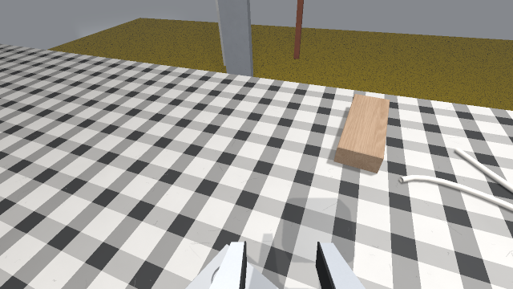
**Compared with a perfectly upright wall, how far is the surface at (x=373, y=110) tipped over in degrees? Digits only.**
90

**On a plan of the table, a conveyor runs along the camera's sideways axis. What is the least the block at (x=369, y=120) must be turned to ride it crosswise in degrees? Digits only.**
27

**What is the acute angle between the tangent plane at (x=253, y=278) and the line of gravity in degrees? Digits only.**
90

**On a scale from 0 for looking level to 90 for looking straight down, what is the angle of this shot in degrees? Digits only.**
40

